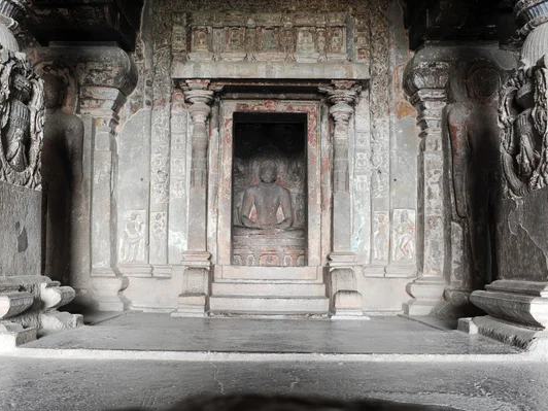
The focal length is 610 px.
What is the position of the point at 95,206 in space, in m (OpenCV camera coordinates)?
(-2.14, 0.01, 7.31)

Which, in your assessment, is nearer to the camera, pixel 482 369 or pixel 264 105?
pixel 482 369

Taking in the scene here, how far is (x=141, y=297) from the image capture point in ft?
24.3

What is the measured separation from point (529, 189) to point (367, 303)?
360cm

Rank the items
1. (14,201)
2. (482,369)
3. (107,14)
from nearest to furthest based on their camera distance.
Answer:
(482,369), (14,201), (107,14)

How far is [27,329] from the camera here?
401cm

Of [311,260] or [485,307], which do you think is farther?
[311,260]

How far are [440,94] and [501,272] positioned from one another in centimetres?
332

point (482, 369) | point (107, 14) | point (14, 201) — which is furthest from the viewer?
point (107, 14)

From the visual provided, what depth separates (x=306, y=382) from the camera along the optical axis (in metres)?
2.99

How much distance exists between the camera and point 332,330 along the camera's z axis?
5311mm

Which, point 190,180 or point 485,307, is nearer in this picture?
point 485,307

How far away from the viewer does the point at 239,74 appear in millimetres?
7240

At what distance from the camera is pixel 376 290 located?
744 cm

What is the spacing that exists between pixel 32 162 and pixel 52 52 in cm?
340

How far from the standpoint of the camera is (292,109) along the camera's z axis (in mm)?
7829

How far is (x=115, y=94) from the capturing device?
7.36 meters

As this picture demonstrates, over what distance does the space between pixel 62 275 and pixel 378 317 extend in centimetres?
366

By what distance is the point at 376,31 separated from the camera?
7800 mm

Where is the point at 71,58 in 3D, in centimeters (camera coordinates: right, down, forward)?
(-243, -177, 731)

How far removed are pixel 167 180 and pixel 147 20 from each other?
208cm

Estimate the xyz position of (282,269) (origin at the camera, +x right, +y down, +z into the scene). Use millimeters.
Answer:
(107, 778, 7446)

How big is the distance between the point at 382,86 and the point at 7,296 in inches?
213
